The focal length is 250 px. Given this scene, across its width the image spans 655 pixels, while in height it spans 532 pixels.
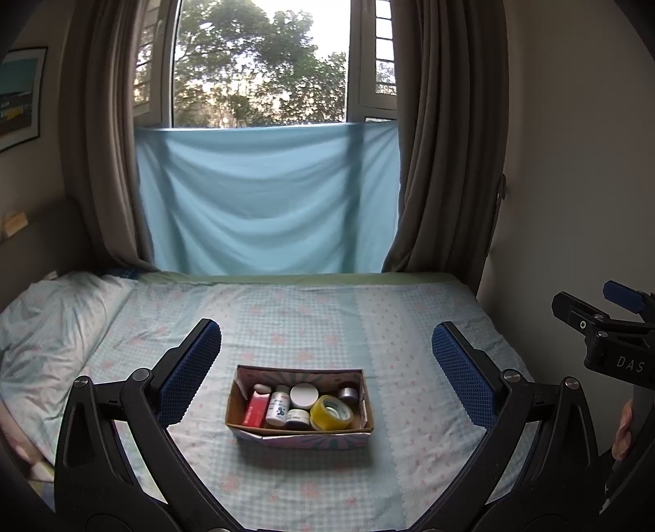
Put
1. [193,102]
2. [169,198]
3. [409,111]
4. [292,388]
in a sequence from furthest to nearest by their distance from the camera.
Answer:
[169,198] → [193,102] → [409,111] → [292,388]

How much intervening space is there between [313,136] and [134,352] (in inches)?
42.85

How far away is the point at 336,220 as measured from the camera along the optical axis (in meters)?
1.179

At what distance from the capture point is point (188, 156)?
3.200 ft

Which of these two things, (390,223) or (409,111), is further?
(390,223)

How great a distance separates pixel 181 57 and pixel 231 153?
60.3cm

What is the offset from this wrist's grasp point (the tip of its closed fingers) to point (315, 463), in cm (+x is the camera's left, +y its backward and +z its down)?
(2.6, -27.8, 43.7)

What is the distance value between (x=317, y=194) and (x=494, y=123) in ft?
2.801

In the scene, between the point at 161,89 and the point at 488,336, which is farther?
the point at 161,89

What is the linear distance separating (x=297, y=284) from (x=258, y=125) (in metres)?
0.713

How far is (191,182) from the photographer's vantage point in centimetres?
103.4

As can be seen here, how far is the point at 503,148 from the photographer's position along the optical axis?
80.0 cm

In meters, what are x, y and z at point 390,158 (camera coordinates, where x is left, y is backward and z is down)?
(-0.283, -1.054, -0.416)

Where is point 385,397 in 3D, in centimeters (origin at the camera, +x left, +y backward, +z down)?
(-15.4, -57.1, 38.8)

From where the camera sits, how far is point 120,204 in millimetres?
797

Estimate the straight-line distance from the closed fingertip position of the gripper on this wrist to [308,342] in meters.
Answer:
0.661

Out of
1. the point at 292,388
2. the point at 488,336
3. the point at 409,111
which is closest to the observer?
the point at 292,388

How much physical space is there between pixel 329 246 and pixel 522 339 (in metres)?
1.005

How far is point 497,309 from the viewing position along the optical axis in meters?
0.941

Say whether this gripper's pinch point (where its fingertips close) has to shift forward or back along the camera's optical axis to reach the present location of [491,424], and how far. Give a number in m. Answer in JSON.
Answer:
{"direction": "back", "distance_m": 0.075}

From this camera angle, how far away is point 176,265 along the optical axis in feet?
4.057

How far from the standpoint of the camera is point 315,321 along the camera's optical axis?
822 millimetres

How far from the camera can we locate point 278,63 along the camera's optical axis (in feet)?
2.839

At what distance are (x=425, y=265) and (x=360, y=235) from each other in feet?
1.138

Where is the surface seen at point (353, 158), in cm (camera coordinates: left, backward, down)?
(-11.7, -105.0, -40.7)

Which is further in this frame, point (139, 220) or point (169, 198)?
point (169, 198)

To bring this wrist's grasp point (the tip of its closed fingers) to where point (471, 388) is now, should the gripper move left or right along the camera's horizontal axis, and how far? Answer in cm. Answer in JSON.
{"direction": "right", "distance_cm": 5.5}
